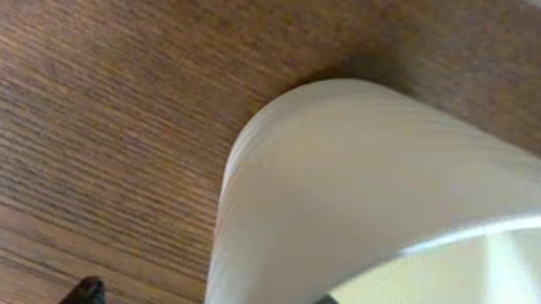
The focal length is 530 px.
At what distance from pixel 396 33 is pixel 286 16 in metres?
0.03

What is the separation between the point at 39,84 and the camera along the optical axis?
0.13 m

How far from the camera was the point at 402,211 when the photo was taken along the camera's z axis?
64 millimetres

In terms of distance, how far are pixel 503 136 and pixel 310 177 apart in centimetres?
8.7

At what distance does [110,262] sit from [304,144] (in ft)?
0.27

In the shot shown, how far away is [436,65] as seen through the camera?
0.461 feet

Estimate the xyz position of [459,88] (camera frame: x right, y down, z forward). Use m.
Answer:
(0.049, -0.017, 0.144)

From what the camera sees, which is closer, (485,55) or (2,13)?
(2,13)

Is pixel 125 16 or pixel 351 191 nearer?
pixel 351 191

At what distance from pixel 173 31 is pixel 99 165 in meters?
0.04

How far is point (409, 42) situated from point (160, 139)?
6.9 centimetres

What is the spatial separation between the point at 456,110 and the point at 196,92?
0.228 feet

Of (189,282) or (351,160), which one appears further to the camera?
(189,282)

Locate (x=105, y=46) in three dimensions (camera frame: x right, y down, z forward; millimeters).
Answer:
(-42, -27, 127)

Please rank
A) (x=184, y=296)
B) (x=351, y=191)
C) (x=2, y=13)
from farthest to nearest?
(x=184, y=296)
(x=2, y=13)
(x=351, y=191)

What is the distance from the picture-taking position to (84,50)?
12.7cm

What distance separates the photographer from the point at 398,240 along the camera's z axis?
0.06 metres

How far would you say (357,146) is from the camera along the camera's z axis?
88mm

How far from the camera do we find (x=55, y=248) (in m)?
0.15

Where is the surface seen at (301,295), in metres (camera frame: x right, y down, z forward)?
(0.003, 0.016, 0.061)

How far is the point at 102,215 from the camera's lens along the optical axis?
0.481 feet

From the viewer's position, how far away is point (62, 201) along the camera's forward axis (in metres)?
0.14

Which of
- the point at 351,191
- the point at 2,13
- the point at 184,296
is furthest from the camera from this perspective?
the point at 184,296
